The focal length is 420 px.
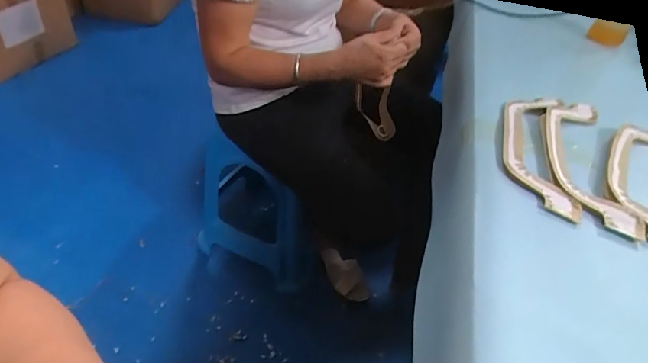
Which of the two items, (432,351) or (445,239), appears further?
(445,239)

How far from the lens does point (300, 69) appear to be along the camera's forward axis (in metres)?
0.70

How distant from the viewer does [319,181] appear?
3.538 ft

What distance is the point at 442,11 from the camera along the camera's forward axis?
1.19 metres

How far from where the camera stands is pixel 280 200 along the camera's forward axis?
113.6 centimetres

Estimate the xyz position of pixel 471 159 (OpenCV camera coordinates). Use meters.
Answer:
(0.182, -0.028, 0.521)

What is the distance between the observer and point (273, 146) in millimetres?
983

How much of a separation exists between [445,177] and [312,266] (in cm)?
66.2

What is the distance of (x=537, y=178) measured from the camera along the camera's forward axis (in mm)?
485

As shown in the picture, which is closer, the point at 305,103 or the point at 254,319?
the point at 305,103

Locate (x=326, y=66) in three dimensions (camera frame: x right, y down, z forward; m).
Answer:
(0.004, -0.190, 0.702)

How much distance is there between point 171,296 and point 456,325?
37.57 inches

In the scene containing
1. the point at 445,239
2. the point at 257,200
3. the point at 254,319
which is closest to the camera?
the point at 445,239

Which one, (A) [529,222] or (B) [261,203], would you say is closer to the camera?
(A) [529,222]

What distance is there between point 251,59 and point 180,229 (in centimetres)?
94.5

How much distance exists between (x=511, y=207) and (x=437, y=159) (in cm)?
21.3

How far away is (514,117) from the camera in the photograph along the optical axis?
0.59 meters

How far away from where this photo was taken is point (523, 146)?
53.3 cm

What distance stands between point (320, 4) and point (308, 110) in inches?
8.10

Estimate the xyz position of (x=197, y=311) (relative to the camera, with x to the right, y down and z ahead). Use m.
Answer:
(-0.329, 0.338, 1.101)

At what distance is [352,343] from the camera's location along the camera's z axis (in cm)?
109.2

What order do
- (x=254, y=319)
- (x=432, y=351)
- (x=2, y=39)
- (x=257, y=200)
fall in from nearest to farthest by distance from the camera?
(x=432, y=351)
(x=254, y=319)
(x=257, y=200)
(x=2, y=39)

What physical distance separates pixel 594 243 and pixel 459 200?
137 millimetres
